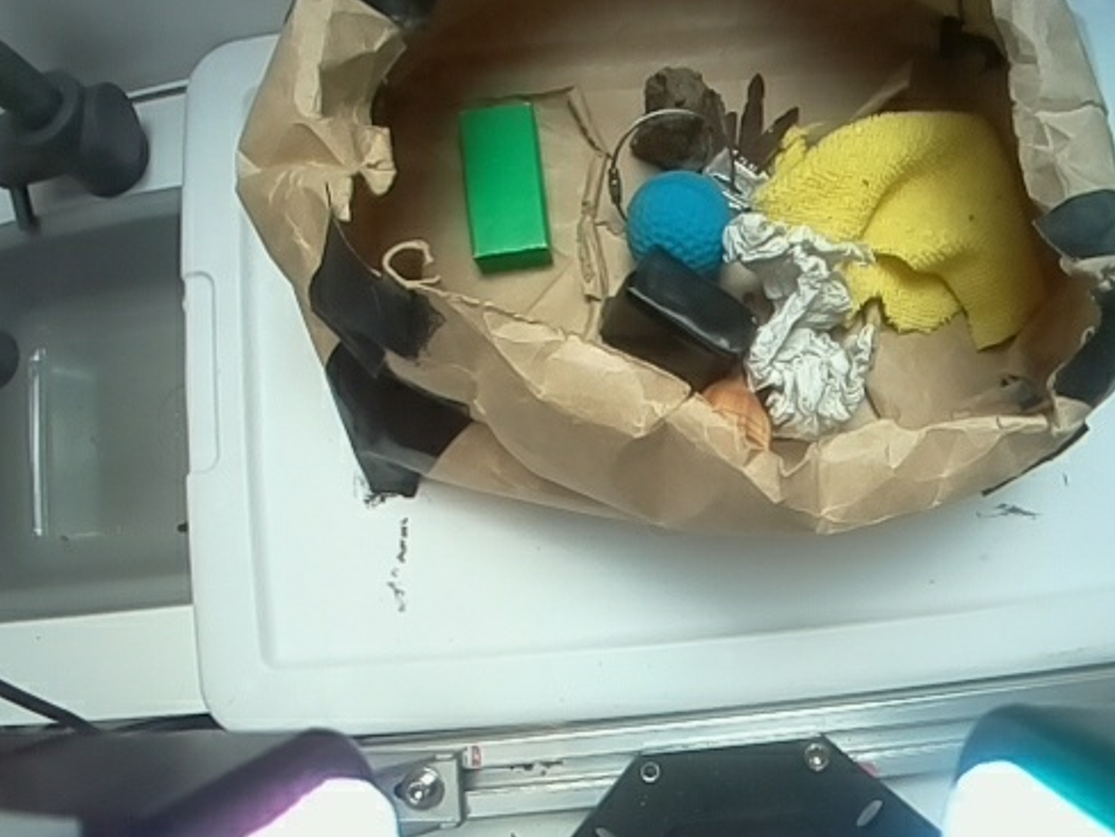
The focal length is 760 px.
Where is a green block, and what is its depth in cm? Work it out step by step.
Location: (505, 183)
Edges: (466, 191), (543, 183)
Span in pixels = √((543 − 466)² + (191 − 183)²) = 77 px
Actual span ≈ 3.2 cm
Distance = focal length × actual span ÷ span in pixels = 760 × 3.2 ÷ 77 = 31.6 cm
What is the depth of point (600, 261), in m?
0.303
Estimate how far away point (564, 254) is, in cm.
30.5
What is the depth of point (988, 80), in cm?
27.5
